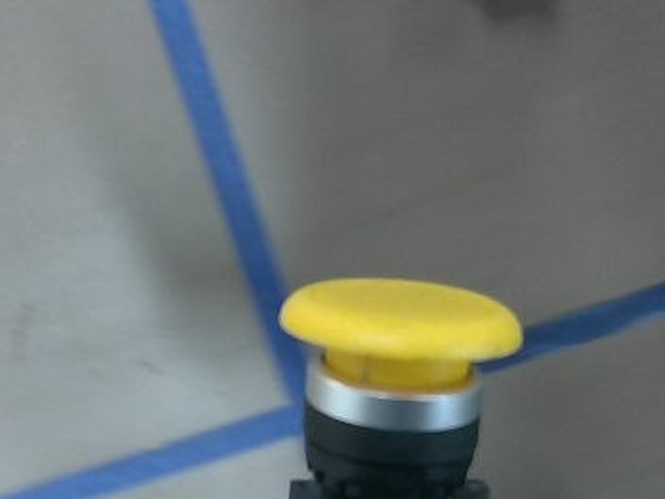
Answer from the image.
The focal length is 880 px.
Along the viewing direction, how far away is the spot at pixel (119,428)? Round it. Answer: 25 cm
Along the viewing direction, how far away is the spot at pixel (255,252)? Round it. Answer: 25 cm
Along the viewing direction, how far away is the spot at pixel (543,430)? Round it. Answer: 26 cm
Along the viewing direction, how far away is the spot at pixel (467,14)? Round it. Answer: 24 cm
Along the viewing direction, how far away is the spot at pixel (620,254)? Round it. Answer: 25 cm
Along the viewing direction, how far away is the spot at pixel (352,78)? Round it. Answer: 24 cm
